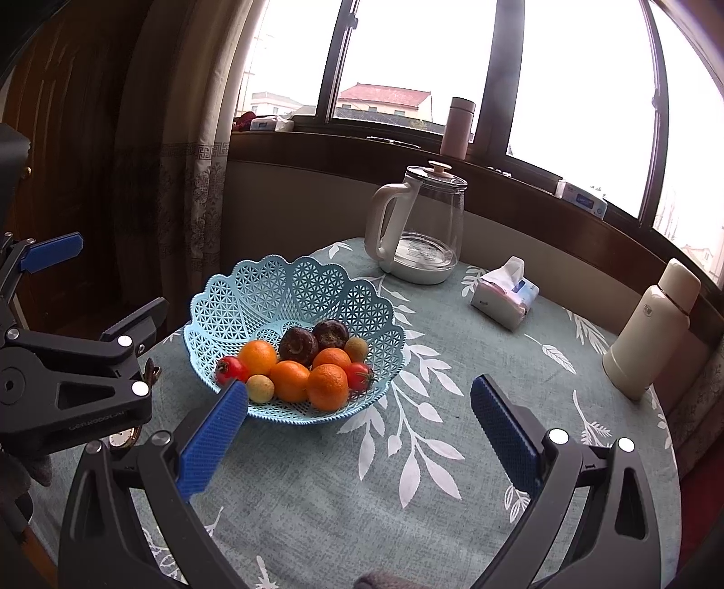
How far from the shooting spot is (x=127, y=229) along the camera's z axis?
1.036 metres

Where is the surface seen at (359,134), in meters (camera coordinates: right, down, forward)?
(-0.001, -0.507, 0.753)

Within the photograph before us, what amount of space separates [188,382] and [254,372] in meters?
0.071

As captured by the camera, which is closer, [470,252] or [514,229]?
[514,229]

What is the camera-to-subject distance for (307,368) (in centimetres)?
26.6

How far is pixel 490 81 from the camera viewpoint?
0.538 meters

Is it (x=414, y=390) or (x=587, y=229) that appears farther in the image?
(x=587, y=229)

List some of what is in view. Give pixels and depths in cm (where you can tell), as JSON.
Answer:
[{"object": "tissue pack", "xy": [505, 295], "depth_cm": 40.1}, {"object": "glass kettle", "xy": [419, 231]}, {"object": "cream thermos", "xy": [652, 326]}, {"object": "light blue lattice basket", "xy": [254, 295], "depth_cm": 31.5}]

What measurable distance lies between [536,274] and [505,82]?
1.803 ft

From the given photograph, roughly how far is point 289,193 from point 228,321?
2.077ft

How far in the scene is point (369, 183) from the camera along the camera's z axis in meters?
0.685

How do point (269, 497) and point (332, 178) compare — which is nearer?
point (269, 497)

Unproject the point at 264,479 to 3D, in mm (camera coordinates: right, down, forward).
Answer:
(-73, 138, 172)

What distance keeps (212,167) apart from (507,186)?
2.882 ft

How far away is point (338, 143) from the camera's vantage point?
26.60 inches

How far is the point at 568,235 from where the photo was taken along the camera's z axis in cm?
51.0

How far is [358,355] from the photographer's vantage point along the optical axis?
0.913 feet

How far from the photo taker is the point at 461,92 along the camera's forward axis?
0.606 meters
